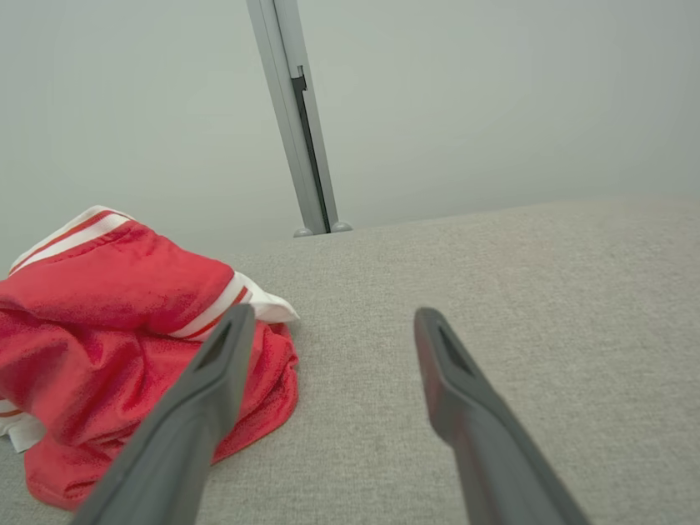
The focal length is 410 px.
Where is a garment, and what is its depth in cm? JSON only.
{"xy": [72, 352], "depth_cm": 18.2}
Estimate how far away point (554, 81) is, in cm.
57.7
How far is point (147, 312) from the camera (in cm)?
19.4
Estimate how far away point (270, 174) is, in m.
0.694
